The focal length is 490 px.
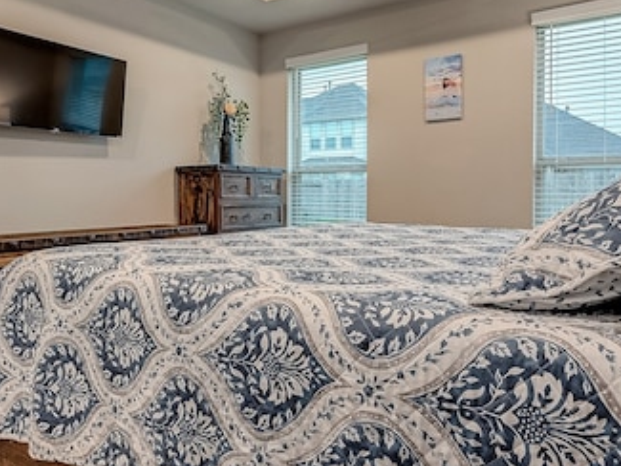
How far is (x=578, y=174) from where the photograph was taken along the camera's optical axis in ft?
11.4

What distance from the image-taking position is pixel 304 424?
2.77 feet

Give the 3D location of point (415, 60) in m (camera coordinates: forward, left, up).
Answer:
(4.03, -0.90, 1.48)

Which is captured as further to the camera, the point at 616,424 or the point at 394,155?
the point at 394,155

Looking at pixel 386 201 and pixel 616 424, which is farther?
pixel 386 201

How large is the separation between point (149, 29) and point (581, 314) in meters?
3.97

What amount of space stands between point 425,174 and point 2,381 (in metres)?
3.38

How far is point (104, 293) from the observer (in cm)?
116

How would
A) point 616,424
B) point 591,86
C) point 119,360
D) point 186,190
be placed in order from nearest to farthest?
point 616,424 < point 119,360 < point 591,86 < point 186,190

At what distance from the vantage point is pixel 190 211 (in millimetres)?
4148

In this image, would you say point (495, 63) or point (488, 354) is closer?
point (488, 354)

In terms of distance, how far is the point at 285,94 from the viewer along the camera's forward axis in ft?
15.7

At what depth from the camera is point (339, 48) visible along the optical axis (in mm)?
4425

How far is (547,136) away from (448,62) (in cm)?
98

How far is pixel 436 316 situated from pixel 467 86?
346cm

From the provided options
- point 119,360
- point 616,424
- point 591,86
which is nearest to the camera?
point 616,424

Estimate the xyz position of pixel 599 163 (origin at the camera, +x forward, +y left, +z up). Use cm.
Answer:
(339, -206, 51)

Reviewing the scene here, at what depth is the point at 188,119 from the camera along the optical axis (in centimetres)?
425

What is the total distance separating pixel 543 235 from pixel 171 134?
3.71 m

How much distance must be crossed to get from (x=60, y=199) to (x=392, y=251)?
2691mm

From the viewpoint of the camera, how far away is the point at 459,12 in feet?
12.4

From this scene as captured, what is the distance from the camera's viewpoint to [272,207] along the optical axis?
455 cm

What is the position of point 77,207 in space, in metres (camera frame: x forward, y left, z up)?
(3.53, 1.64, 0.20)
